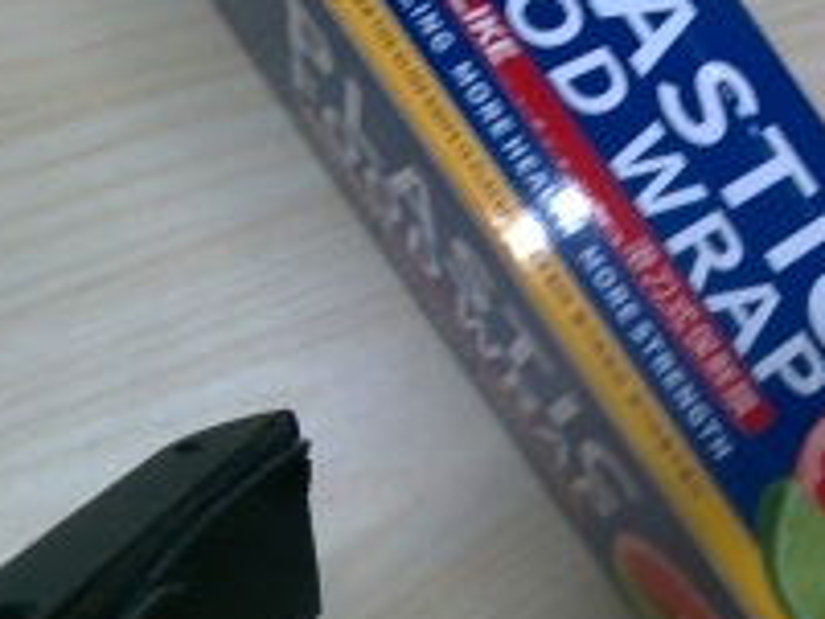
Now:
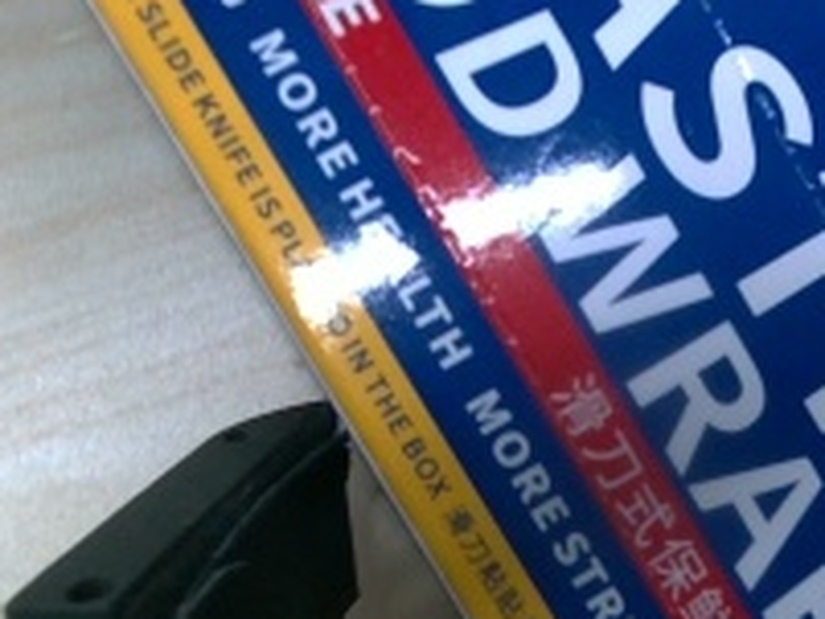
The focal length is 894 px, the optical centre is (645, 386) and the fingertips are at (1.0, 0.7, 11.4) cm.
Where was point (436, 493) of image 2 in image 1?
[566, 304]
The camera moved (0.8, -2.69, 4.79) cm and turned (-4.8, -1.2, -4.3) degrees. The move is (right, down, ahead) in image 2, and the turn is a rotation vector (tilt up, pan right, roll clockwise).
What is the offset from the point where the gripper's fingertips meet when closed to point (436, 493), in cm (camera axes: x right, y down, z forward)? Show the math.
Match in image 1: (566, 304)
Lens distortion: small
With the camera's turn undone = (566, 304) rotated by (4.8, 1.2, 4.3) degrees = (593, 223)
Shift in y = 223 - 493 = -270 px
Pixels from centre = 223 - 386 = -163 px
Depth = (focal length * move down - pixels from centre * move ahead) / shift = (894 * (-2.69) - (-163) * 4.79) / (-270) = (-2404.86 - (-780.77)) / (-270) = -1624.09 / (-270) = 6.0 cm
Right of the camera = (x - centre x) * depth / focal length = (436 - 645) * 6.0 / 894 = -1.4 cm
Down from the camera = (y - centre y) * depth / focal length = (493 - 386) * 6.0 / 894 = 0.7 cm
Offset = (right, down, depth) - fingertips = (-1.4, 0.7, 6.0) - (1.0, 0.7, 11.4) = (-2.4, 0.0, -5.4) cm
Between the fingers? no
